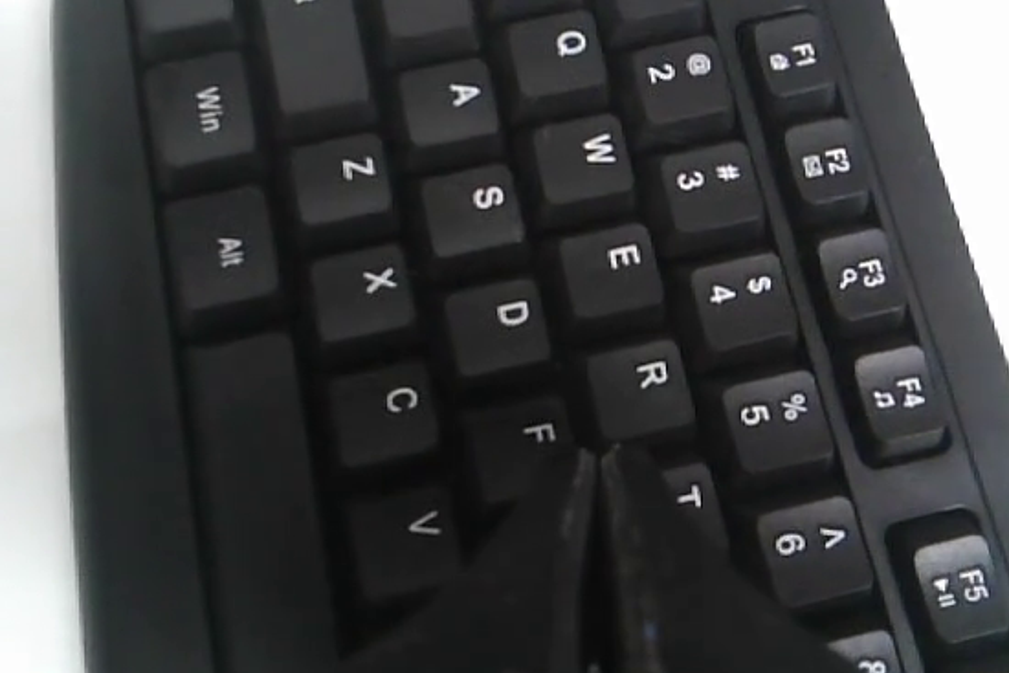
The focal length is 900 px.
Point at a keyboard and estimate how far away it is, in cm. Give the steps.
Location: (239, 437)
Edge pixels: (65, 344), (997, 344)
Apparent size = 997 - 65 = 932 px
Real size ≈ 14.4 cm
Depth = focal length * real size / apparent size = 900 * 14.4 / 932 = 13.9 cm
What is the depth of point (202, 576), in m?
0.131
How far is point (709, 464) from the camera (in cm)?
13.5
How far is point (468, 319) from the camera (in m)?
0.136
